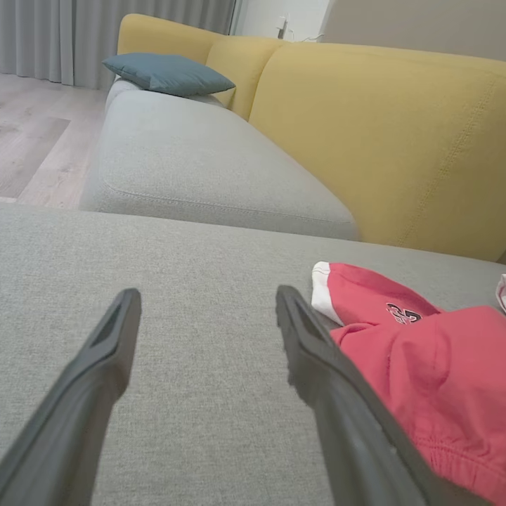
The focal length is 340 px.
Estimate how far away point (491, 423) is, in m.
0.166
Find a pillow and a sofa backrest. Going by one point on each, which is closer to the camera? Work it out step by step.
Pillow: pixel (169, 74), depth: about 150.5 cm
Sofa backrest: pixel (432, 134), depth: about 61.5 cm
Depths: 61.5 < 150.5
Answer: sofa backrest
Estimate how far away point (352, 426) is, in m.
0.063
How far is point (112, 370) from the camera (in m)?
0.079
